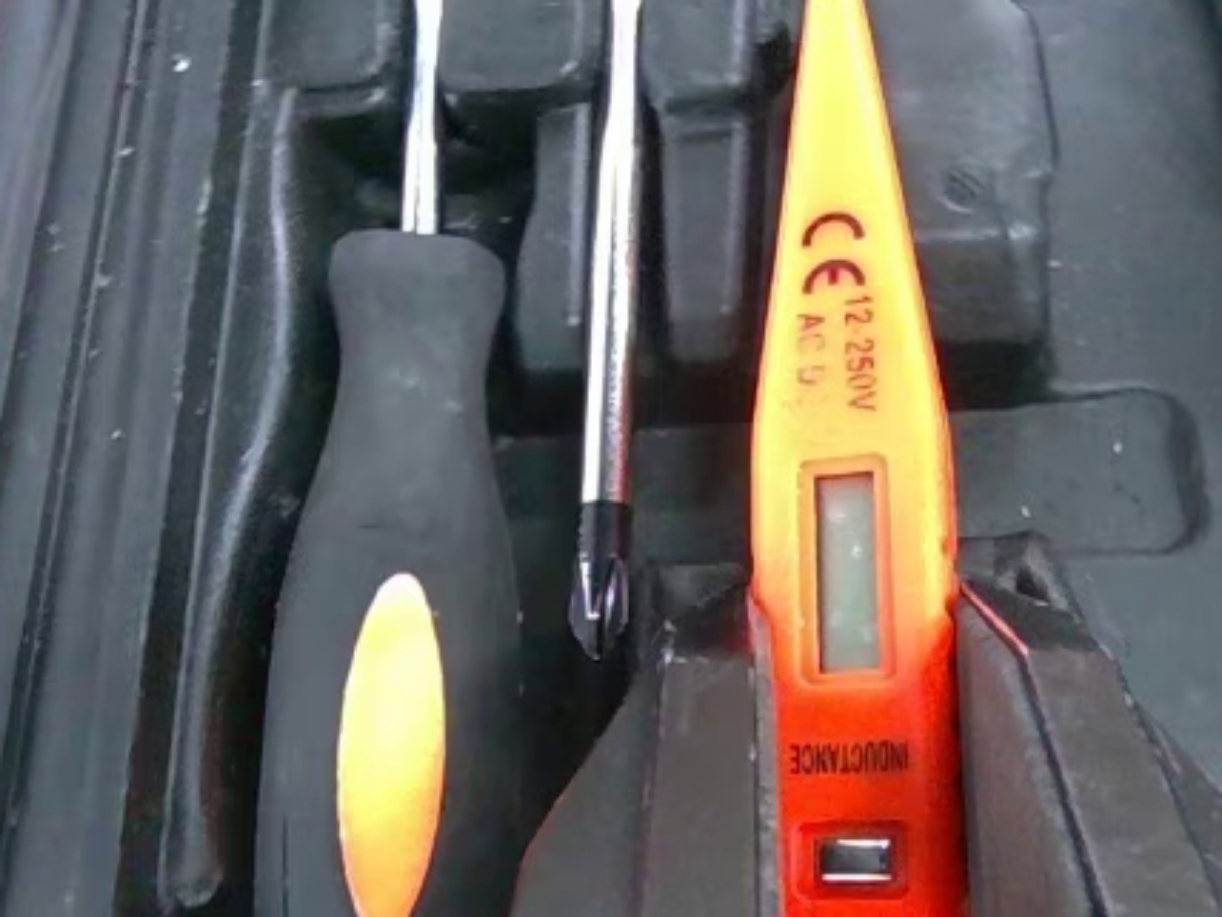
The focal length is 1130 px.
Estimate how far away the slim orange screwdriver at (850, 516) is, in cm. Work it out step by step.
Real size ~ 1.6 cm
Edges: (751, 521), (950, 512)
Apparent size = sqrt((950 - 751)**2 + (521 - 512)**2) = 199 px
Distance = focal length * real size / apparent size = 1130 * 1.6 / 199 = 9.1 cm
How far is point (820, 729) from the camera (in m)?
0.088
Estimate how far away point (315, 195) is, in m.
0.114
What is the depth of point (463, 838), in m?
0.094
